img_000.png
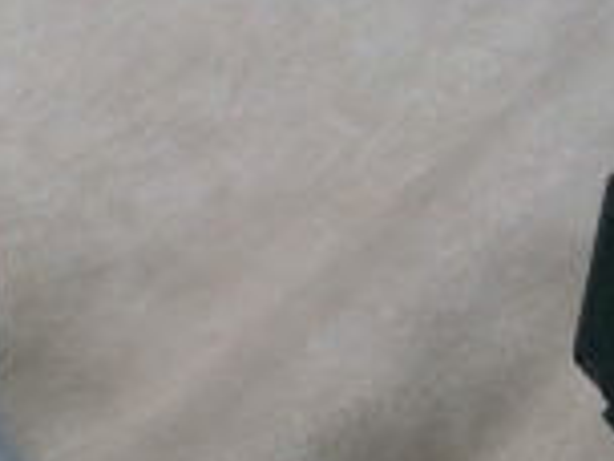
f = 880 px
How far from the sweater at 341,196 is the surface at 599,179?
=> 5.3 cm
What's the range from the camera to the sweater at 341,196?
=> 17.3 cm
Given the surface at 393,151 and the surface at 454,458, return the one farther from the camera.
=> the surface at 393,151
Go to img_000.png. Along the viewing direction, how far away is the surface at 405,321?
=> 16.0 cm
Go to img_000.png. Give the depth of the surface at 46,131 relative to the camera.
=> 17.6 cm
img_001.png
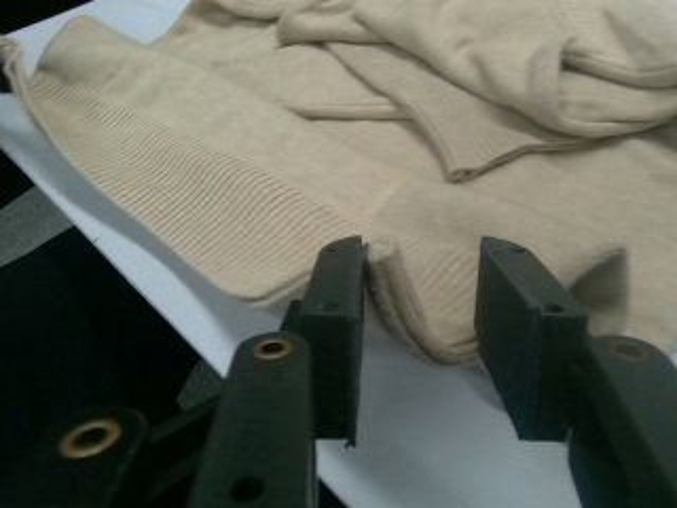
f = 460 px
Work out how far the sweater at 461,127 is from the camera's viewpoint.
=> 23.6 cm
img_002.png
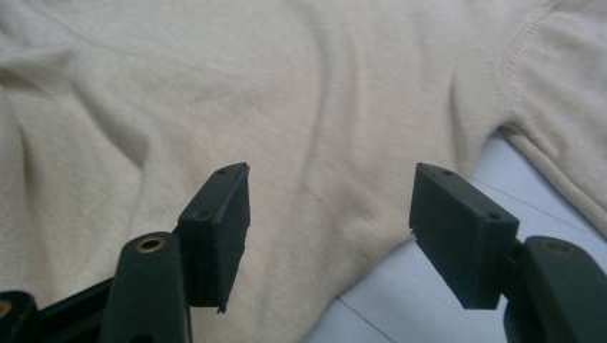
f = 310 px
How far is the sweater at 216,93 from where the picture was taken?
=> 20.6 cm
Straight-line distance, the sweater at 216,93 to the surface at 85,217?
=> 10.5 cm
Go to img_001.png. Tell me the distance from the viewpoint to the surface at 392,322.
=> 11.6 cm
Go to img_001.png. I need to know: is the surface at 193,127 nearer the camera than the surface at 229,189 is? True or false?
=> false
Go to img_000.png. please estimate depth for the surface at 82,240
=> 15.7 cm
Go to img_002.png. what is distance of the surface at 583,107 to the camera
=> 18.5 cm
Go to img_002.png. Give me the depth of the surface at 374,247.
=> 13.7 cm
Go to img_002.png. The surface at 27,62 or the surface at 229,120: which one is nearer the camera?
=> the surface at 229,120
